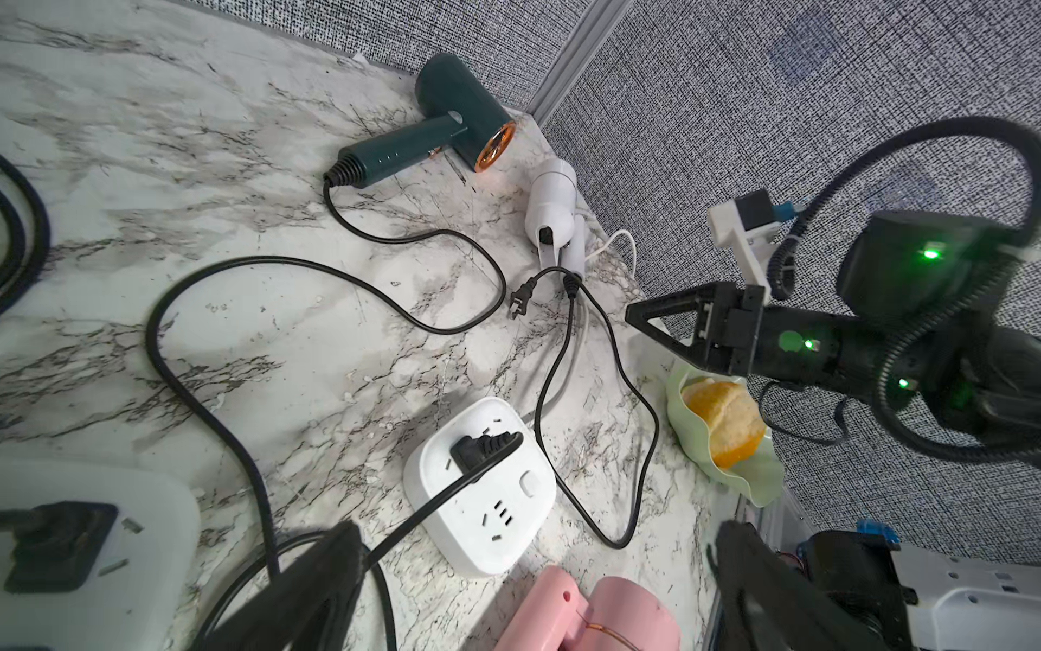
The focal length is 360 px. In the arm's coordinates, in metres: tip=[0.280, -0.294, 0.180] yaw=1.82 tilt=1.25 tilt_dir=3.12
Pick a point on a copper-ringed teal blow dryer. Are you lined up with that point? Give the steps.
Copper-ringed teal blow dryer: pixel (468, 123)
Going straight down, the gripper lands at: (340, 595)
Offset right in the picture ≈ -0.008 m (measured parallel to the ground, though from here the point appears right of the landing spot)
Offset up in the picture ≈ 0.416 m
Picture right, in the arm's axes = (cos(yaw), sin(yaw)) = (cos(1.82), sin(1.82)) = (-0.247, 0.969)
Picture up, in the arm's axes = (-sin(yaw), cos(yaw)) = (-0.969, -0.247)
Move = offset right × picture right + offset up × picture up = -0.008 × (-0.247, 0.969) + 0.416 × (-0.969, -0.247) = (-0.401, -0.111) m
Goal = tip + move = (0.280, -0.294) + (-0.401, -0.111) = (-0.121, -0.405) m
Length of the move = √((-0.401)² + (-0.111)²) = 0.416 m
Lined up (within 0.02 m)? 0.416 ≥ 0.02, so no
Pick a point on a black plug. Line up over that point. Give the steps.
Black plug: pixel (471, 451)
Going straight down, the gripper lands at: (340, 595)
Offset right in the picture ≈ 0.046 m
Offset up in the picture ≈ 0.072 m
Picture right, in the arm's axes = (cos(yaw), sin(yaw)) = (cos(1.82), sin(1.82)) = (-0.247, 0.969)
Picture up, in the arm's axes = (-sin(yaw), cos(yaw)) = (-0.969, -0.247)
Move = offset right × picture right + offset up × picture up = 0.046 × (-0.247, 0.969) + 0.072 × (-0.969, -0.247) = (-0.081, 0.027) m
Goal = tip + move = (0.280, -0.294) + (-0.081, 0.027) = (0.199, -0.267) m
Length of the move = √((-0.081)² + 0.027²) = 0.085 m
Lined up to begin with (within 0.02 m)? 0.085 ≥ 0.02, so no
